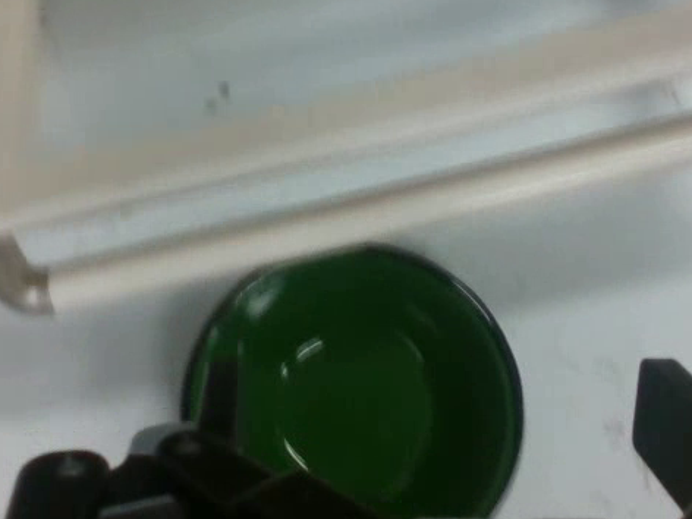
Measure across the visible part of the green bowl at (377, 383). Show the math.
Actual size ≈ 16.2 cm
Edges: (217, 310), (520, 438)
Apparent size = √((520 − 217)² + (438 − 310)²) = 329 px
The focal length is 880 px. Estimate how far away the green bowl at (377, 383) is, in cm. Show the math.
Distance from the camera = focal length × actual size / apparent size = 880 × 16.2 / 329 = 43.3 cm
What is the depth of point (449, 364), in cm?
45.3
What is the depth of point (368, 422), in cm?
46.4
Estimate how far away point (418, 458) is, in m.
0.457
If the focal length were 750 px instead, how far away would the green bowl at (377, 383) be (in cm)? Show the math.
Distance from the camera = focal length × actual size / apparent size = 750 × 16.2 / 329 = 36.9 cm
